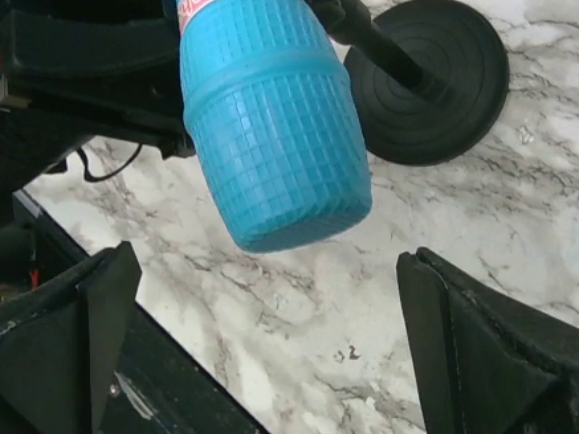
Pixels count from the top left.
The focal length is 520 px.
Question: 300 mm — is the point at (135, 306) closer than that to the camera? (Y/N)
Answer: N.

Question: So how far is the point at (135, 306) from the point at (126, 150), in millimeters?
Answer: Around 146 mm, point to point.

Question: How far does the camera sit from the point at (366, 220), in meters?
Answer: The camera is 0.365 m from the point at (366, 220).

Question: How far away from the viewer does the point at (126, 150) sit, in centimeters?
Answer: Around 49.0 cm.

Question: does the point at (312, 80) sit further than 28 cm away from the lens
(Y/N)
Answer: N.

